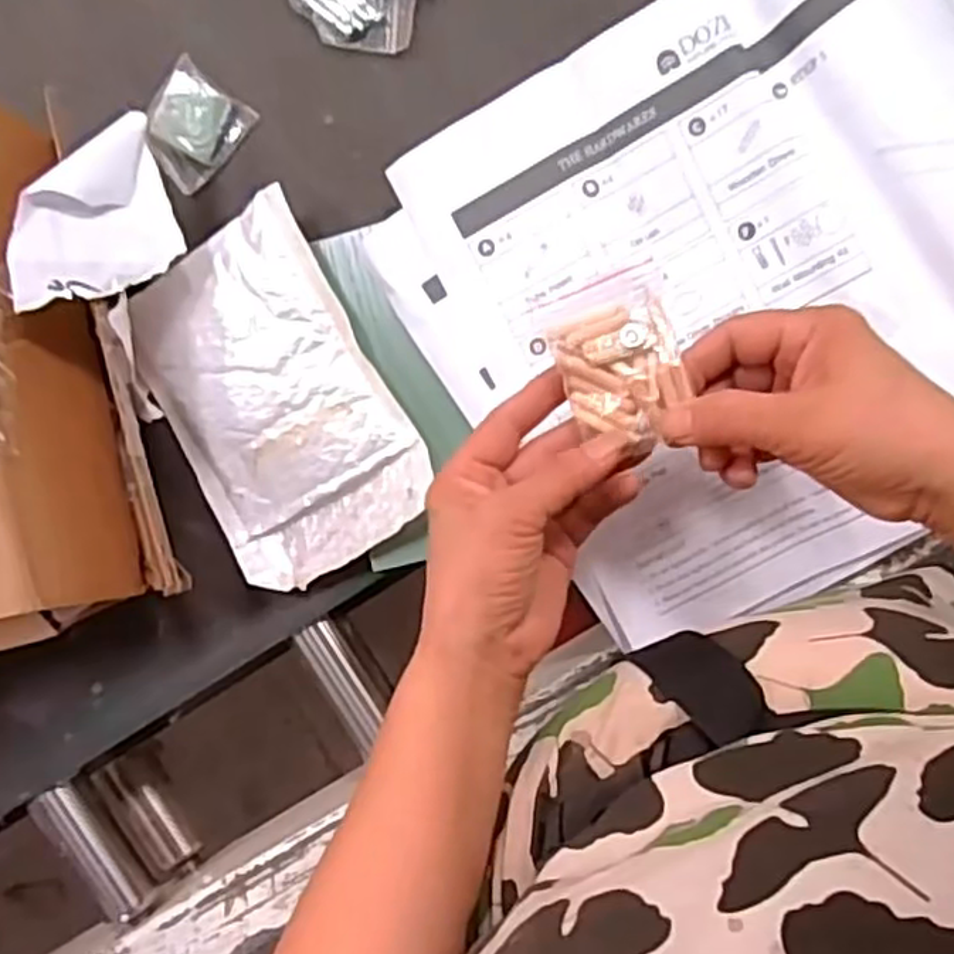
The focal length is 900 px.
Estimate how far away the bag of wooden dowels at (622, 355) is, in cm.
37.9
